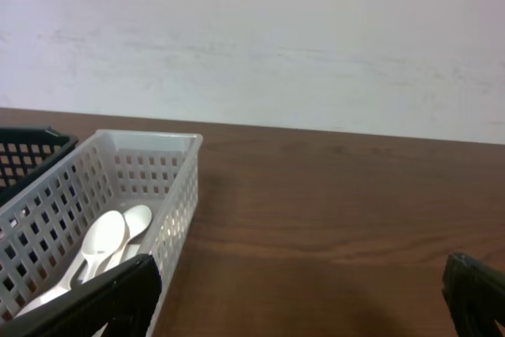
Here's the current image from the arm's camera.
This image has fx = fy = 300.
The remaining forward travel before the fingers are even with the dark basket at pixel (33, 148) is 263 millimetres.
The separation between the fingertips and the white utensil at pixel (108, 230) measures 291 millimetres.
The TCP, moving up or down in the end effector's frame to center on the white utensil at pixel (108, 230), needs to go 117 millimetres down.
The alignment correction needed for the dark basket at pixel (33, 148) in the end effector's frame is 317 millimetres to the left and 58 millimetres down.
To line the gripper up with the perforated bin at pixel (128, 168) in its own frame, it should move 204 millimetres to the left and 82 millimetres down.
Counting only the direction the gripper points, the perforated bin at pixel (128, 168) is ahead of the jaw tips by 258 millimetres.
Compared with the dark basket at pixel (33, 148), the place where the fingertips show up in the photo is lower.
